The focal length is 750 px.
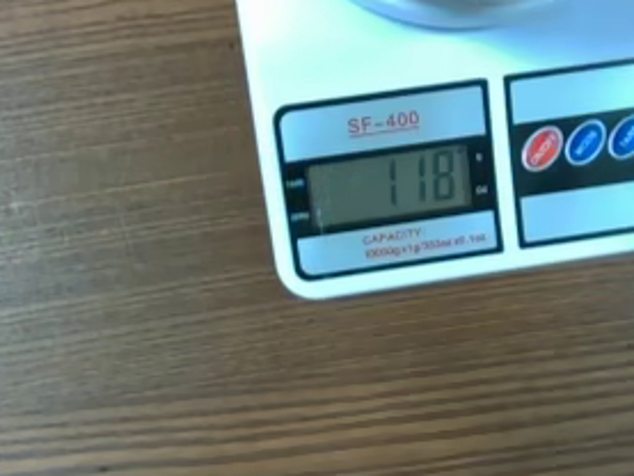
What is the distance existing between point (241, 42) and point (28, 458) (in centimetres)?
15.8

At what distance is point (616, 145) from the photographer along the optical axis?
239 millimetres

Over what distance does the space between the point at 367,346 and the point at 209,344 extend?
5.4 cm

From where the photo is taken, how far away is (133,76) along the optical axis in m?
0.254

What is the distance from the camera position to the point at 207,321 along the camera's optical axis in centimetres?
25.5

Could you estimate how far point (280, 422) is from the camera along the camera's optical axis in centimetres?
25.7

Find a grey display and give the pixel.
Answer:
[390, 188]

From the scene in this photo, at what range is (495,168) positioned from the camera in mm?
239

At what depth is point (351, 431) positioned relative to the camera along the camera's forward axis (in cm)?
25.7

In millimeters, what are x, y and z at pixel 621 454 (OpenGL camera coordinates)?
(110, -78, -260)

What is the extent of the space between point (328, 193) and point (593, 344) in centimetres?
11.0

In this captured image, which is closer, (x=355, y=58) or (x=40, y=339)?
(x=355, y=58)

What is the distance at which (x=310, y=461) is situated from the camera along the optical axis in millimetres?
257

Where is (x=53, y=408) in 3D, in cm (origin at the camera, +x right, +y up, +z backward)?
(-9.0, -5.9, -25.4)

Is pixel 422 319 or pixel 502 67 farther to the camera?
pixel 422 319

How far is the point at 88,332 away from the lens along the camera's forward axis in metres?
0.254

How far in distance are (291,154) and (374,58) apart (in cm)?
3.9
